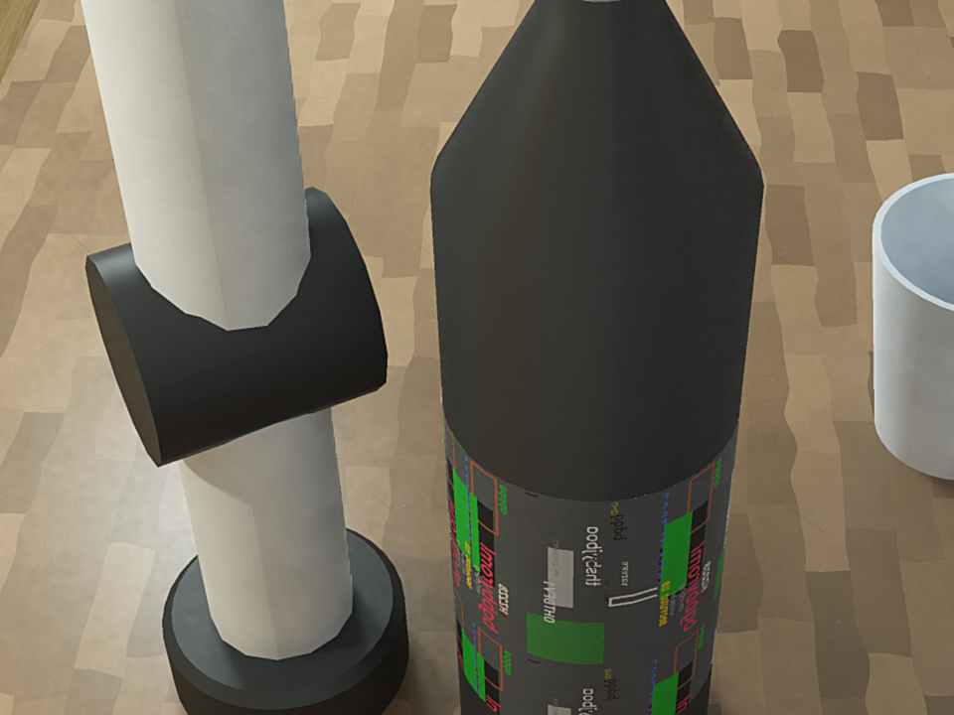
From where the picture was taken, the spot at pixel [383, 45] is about 92.7 cm away.
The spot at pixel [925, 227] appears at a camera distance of 67.3 cm.
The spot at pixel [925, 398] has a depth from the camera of 64.8 cm.
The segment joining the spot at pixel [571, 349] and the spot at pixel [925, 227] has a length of 29.5 cm.
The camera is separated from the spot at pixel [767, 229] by 79.8 cm.
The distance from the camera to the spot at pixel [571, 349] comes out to 42.7 cm.
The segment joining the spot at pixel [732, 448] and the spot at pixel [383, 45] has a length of 49.7 cm.
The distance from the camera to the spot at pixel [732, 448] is 48.9 cm.
